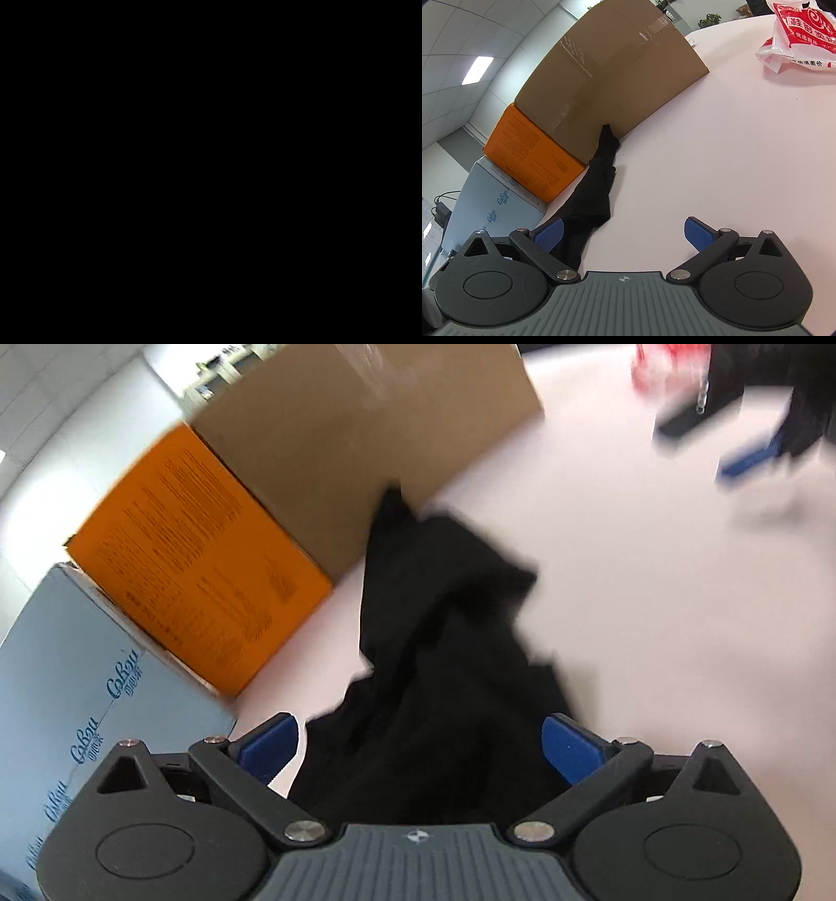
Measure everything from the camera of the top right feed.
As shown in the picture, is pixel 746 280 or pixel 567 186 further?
pixel 567 186

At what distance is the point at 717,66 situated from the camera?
0.365 meters

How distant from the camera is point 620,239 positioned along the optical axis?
0.251 meters

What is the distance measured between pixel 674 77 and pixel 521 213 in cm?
58.9

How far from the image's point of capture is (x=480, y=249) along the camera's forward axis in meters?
0.073

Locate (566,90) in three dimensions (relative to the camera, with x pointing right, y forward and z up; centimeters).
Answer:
(-13.9, 41.9, 19.9)

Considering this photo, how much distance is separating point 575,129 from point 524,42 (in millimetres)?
4098

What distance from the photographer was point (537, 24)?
277.3cm

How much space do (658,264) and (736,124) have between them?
20.1cm

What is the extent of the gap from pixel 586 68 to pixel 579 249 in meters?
0.371

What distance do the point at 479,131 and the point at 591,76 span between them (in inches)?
179.12

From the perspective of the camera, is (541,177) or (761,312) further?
(541,177)

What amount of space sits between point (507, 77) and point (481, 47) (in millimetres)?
1323

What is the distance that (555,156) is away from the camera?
532 millimetres

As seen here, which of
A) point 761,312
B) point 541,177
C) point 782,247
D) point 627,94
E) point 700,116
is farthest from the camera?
point 541,177

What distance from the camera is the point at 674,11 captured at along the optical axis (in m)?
2.076

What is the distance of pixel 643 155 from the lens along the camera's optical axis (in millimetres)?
355

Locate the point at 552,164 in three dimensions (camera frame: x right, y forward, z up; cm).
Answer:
(-21.6, 54.6, 2.8)

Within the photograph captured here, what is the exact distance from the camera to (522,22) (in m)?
2.316

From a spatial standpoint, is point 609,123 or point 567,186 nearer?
point 609,123

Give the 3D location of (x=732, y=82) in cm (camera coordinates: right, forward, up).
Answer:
(19.6, 28.5, 16.6)

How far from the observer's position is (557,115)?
1.507 ft

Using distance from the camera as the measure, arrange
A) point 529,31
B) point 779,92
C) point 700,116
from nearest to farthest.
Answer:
point 779,92
point 700,116
point 529,31
